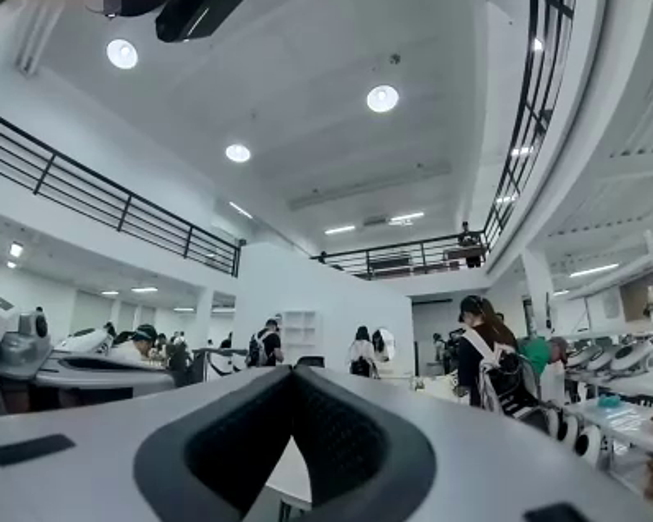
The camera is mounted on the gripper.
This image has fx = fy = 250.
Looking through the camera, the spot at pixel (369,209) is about 8.5 m away.
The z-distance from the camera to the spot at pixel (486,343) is 1.5 m.
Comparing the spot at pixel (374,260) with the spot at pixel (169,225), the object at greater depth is the spot at pixel (374,260).
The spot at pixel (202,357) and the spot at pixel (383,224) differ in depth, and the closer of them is the spot at pixel (202,357).
